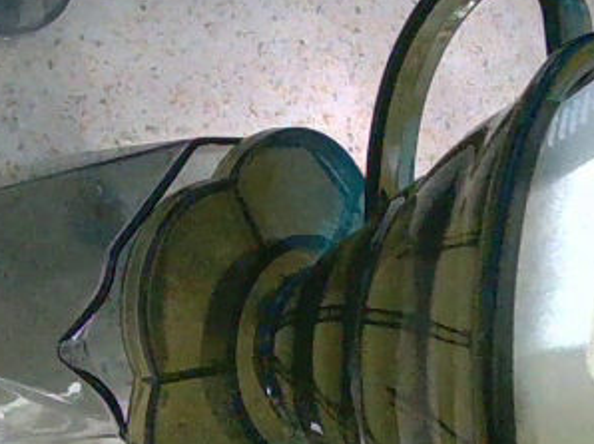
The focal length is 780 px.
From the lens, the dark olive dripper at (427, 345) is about 10 centimeters away.
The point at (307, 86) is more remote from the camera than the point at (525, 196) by 24 centimeters.
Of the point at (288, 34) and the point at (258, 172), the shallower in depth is the point at (258, 172).
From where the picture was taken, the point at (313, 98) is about 34 centimeters away.
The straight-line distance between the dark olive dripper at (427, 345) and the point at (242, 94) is 22 centimeters.
